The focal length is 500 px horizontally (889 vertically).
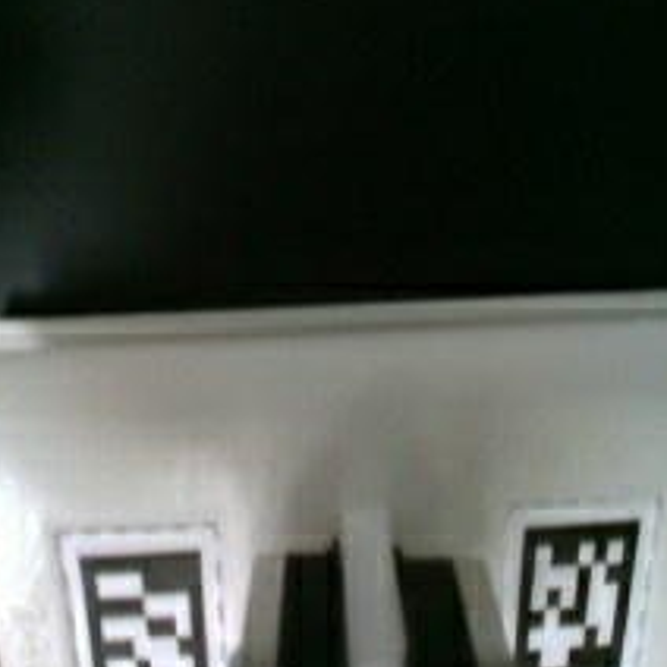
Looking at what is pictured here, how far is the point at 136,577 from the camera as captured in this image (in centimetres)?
7.1

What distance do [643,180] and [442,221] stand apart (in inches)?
1.37

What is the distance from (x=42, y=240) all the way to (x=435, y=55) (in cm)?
6.7

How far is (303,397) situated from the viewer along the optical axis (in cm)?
6.9

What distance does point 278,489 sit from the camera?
0.233 feet

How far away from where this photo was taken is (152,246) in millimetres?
85

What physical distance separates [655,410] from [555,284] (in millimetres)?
19

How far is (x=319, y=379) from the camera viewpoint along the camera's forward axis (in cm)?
6.9

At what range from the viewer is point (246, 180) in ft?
0.27

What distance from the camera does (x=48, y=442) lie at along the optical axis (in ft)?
0.22

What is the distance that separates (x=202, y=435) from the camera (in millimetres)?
68

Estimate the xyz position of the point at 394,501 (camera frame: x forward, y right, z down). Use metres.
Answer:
(0.073, 0.009, 0.014)

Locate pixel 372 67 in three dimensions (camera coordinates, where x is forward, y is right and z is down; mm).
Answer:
(80, 6, -24)

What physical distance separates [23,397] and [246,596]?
3.3 cm

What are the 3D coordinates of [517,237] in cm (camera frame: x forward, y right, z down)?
(8.7, 3.2, -0.9)

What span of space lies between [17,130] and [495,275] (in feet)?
0.27

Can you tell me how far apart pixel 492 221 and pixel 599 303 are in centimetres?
1.9

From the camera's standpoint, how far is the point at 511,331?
72 mm
